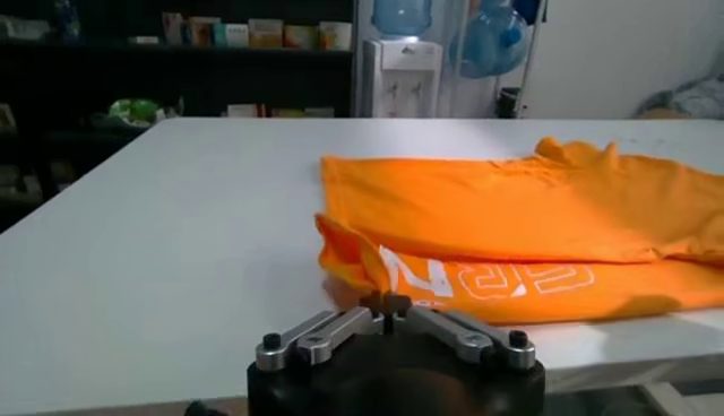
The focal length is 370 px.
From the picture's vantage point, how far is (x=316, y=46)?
1717 millimetres

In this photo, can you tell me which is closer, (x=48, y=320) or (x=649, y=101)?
(x=48, y=320)

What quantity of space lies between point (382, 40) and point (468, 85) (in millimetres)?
659

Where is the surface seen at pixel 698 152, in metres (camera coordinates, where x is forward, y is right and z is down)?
(0.636, 0.578, -0.106)

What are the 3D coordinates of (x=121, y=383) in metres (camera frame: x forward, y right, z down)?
(0.211, -0.138, 0.097)

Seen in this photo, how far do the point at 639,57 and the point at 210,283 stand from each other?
2.602m

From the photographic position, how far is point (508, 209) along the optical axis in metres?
0.415

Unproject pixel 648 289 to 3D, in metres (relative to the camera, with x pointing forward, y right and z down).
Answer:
(0.296, 0.229, 0.061)

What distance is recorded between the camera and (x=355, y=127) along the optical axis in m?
0.685

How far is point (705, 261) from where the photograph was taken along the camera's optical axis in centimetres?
33.4

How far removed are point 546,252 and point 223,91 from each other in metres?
1.838

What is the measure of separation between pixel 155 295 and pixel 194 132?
1.384 ft

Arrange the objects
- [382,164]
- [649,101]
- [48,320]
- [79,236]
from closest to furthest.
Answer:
[48,320], [79,236], [382,164], [649,101]

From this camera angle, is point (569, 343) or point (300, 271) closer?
point (569, 343)

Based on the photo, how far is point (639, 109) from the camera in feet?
7.243

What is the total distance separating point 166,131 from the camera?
2.052ft

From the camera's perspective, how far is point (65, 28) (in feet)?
4.943

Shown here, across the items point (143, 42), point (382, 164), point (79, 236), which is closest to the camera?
point (79, 236)

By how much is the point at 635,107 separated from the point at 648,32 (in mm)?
410

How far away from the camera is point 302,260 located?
12.67 inches

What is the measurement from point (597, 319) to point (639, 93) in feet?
8.225

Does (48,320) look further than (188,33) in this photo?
No

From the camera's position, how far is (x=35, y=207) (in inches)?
69.36
